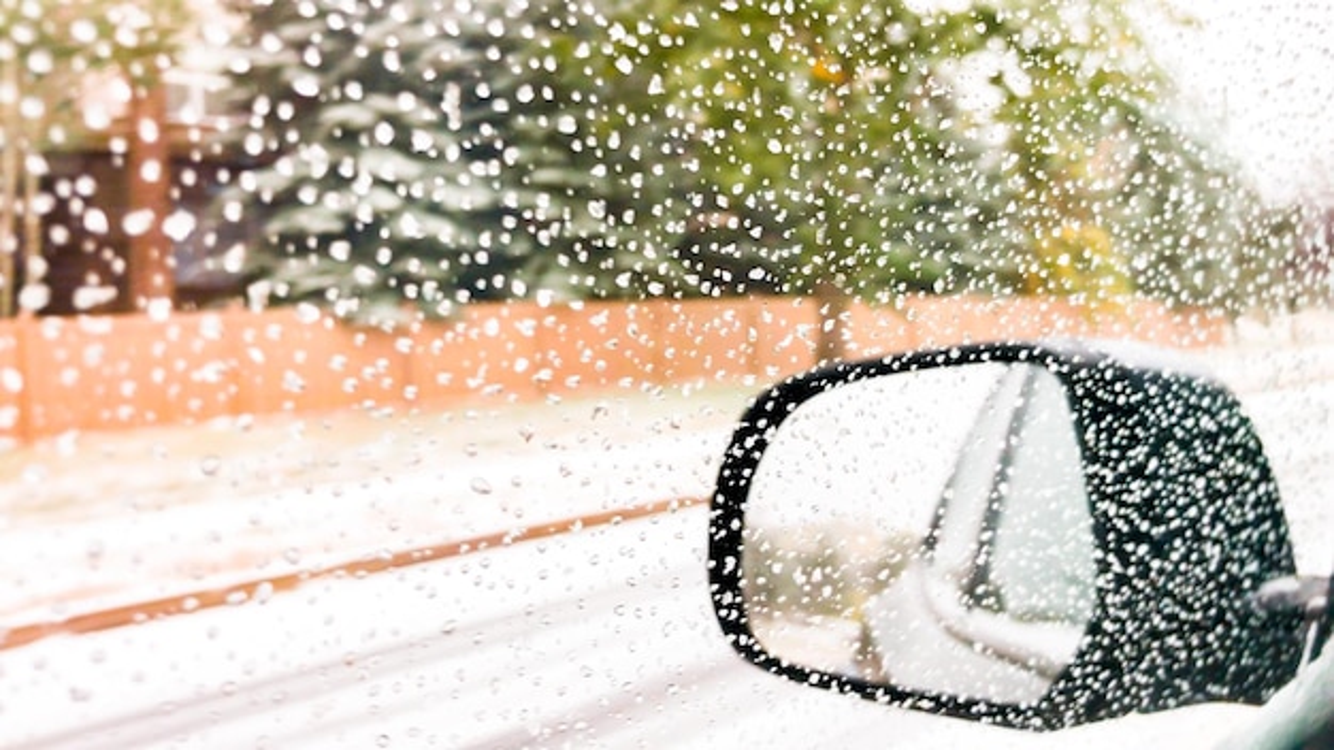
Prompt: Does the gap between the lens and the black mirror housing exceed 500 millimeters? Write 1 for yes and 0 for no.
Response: 1

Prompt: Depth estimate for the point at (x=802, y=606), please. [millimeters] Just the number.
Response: 858

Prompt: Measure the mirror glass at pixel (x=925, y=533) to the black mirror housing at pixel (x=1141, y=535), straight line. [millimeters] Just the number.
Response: 94

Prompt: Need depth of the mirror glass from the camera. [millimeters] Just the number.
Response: 943

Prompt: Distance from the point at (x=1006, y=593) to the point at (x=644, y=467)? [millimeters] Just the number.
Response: 213

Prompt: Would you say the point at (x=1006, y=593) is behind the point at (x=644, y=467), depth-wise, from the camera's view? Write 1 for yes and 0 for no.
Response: 1

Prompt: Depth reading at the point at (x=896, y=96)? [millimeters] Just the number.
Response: 858

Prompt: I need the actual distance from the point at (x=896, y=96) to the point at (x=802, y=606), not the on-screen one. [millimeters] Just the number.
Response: 205

